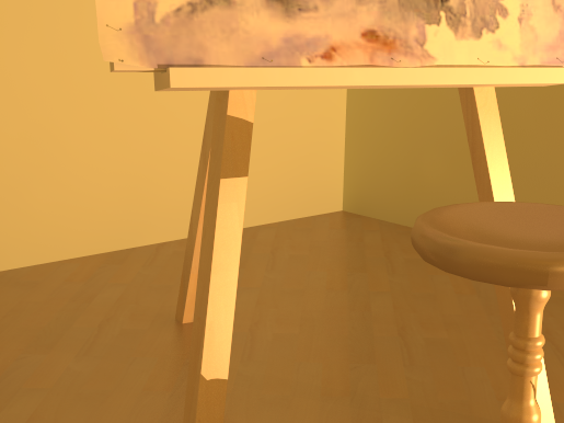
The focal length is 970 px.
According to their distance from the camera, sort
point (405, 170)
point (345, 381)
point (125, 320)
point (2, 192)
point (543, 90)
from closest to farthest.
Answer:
point (345, 381) → point (125, 320) → point (2, 192) → point (543, 90) → point (405, 170)

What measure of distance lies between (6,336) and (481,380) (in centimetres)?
117

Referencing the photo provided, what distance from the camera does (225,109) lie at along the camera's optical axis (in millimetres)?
1594

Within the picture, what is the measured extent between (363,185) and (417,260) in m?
0.71

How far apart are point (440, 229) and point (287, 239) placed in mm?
2206

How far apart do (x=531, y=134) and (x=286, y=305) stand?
112 cm

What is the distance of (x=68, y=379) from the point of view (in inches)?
87.1

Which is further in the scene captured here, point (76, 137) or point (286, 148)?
point (286, 148)

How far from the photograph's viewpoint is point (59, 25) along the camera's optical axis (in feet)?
9.95

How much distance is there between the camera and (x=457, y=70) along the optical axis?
1705 millimetres

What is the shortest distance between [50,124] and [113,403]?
1248mm

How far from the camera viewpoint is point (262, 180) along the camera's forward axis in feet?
12.1

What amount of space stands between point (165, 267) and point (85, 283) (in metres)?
0.28

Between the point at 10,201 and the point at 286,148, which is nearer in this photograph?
the point at 10,201

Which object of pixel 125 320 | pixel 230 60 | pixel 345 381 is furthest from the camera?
pixel 125 320

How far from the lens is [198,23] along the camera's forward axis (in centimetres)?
151

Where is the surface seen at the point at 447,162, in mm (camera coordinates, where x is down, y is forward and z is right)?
(-181, 3564, 613)

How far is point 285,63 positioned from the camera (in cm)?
156

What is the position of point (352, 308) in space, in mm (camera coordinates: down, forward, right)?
(274, 2739, 199)

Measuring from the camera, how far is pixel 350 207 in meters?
3.97

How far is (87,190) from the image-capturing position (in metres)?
3.20

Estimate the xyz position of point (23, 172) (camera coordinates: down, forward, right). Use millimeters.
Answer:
(-119, 3041, -785)

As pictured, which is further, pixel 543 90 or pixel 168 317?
pixel 543 90
